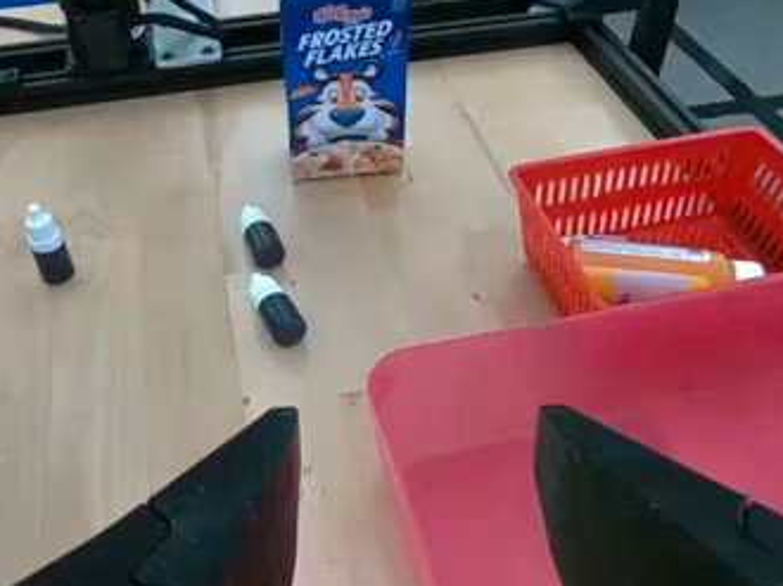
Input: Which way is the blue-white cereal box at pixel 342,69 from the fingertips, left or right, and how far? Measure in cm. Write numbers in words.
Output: left by one centimetre
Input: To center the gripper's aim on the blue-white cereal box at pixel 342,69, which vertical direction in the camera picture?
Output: up
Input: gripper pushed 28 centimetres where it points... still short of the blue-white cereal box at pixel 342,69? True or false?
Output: true
